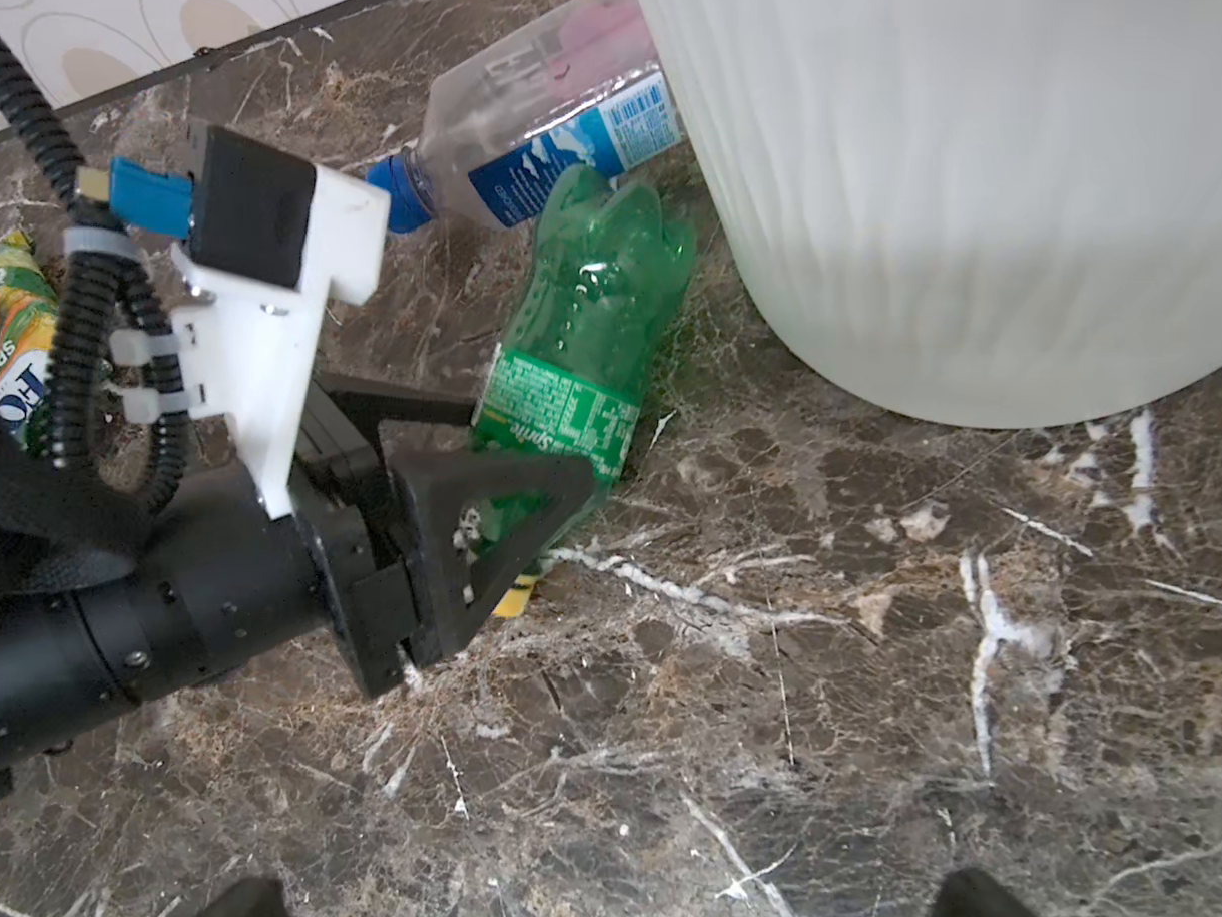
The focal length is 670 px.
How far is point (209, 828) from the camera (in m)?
0.327
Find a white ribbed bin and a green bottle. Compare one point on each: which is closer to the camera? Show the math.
White ribbed bin: at (1056, 153), depth ~ 11.0 cm
Green bottle: at (602, 300), depth ~ 25.3 cm
Compare the depths: 11.0 < 25.3
Closer: white ribbed bin
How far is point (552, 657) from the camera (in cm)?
28.7
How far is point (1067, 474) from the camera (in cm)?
23.8
